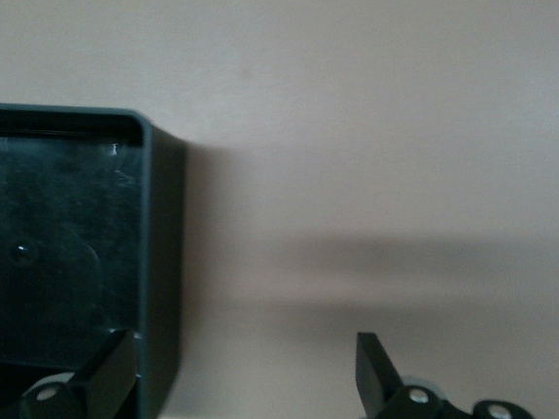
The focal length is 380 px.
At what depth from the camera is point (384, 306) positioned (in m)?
0.331

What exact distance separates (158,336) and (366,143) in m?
0.227

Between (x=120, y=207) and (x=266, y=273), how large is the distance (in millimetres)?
144

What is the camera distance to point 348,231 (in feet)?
1.077

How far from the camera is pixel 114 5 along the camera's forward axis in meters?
0.325

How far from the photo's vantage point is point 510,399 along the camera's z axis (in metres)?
0.330

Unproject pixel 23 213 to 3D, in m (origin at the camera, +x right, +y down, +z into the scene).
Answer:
(-0.234, 0.004, 0.338)

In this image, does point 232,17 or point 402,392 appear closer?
point 402,392

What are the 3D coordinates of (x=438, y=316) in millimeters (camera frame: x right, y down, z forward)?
(139, 93, 329)

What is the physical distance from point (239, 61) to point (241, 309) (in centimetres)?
21.9

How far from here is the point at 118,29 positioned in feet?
1.070

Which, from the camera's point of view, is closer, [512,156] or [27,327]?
[512,156]

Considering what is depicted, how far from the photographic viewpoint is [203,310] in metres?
0.341

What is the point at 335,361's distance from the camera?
33.7 cm

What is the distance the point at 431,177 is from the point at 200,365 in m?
0.264

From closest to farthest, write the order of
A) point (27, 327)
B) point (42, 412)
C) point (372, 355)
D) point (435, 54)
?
point (42, 412), point (372, 355), point (435, 54), point (27, 327)

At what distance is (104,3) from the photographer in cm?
32.5

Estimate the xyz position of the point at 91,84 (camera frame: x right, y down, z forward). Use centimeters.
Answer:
(-16.8, -11.2, 33.1)

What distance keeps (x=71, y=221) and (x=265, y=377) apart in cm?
22.6

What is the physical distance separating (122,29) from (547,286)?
431 mm

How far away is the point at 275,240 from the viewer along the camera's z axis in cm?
33.3

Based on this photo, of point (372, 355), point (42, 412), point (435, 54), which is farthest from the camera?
point (435, 54)

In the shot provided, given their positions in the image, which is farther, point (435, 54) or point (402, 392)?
point (435, 54)
